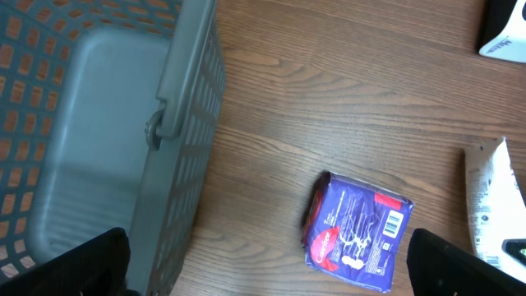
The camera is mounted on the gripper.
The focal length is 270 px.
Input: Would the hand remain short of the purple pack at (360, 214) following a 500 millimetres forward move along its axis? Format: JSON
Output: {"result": false}
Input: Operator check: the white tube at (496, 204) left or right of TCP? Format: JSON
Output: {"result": "right"}
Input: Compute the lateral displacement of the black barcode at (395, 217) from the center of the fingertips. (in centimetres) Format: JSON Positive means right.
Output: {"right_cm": 17.3}
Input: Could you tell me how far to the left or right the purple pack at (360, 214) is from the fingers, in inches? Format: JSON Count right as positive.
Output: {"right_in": 5.0}
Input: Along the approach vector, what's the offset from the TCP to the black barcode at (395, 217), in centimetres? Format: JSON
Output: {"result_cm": 20.4}
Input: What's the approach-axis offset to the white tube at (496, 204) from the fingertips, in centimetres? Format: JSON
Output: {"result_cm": 20.2}
